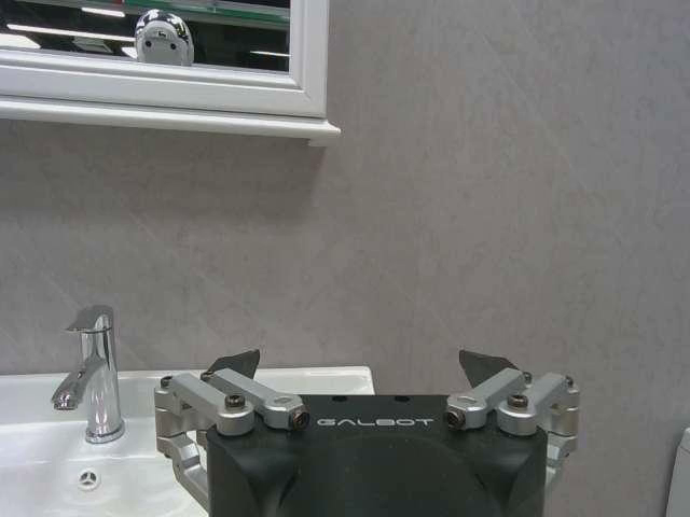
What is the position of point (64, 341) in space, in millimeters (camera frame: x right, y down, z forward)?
(-424, 124, 640)

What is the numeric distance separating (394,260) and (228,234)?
0.904ft

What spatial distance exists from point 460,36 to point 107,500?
2.809 ft

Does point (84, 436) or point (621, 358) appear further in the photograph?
point (621, 358)

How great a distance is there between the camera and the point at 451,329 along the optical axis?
75.4cm

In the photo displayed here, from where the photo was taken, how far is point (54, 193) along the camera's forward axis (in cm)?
60.6

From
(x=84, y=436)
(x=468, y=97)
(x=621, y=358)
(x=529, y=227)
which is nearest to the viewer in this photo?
(x=84, y=436)

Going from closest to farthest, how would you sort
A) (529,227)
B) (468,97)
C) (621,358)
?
(468,97) < (529,227) < (621,358)

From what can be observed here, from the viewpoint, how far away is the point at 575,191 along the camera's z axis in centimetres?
75.2

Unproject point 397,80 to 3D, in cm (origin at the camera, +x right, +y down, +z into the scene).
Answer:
(9.1, -29.0, 66.7)

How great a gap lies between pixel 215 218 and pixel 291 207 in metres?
0.120

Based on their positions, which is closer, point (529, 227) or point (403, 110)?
point (403, 110)

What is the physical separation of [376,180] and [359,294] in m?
0.193

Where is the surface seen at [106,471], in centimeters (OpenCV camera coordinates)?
(-31.1, 27.9, 55.4)

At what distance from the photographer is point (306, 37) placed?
0.528 meters

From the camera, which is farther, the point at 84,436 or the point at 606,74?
the point at 606,74

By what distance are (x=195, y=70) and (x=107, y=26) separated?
0.137 m

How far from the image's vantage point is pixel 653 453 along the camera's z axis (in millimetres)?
872

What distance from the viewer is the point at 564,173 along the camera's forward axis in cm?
74.3

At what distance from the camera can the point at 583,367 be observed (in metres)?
0.813

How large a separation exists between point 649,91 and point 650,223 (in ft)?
0.789

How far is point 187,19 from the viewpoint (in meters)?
0.540

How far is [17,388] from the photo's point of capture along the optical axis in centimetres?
61.6
